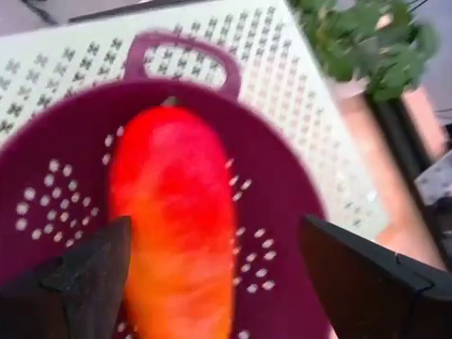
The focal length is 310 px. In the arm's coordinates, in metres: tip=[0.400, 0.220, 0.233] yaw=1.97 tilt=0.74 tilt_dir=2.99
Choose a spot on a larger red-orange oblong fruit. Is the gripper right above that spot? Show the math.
Larger red-orange oblong fruit: at (171, 212)
Where the gripper would land: (196, 228)
Error right in the image ≈ -0.010 m
Error up in the image ≈ 0.007 m
Image right, in the arm's axes = (cos(yaw), sin(yaw)) = (cos(1.97), sin(1.97)) = (-0.389, 0.921)
Image up, in the arm's axes = (-sin(yaw), cos(yaw)) = (-0.921, -0.389)
Move = error right × image right + error up × image up = -0.010 × (-0.389, 0.921) + 0.007 × (-0.921, -0.389) = (-0.003, -0.012) m
Goal = tip + move = (0.400, 0.220) + (-0.003, -0.012) = (0.397, 0.208) m
Distance to move = √((-0.003)² + (-0.012)²) = 0.012 m
Lined up (within 0.02 m)? 0.012 < 0.02, so yes
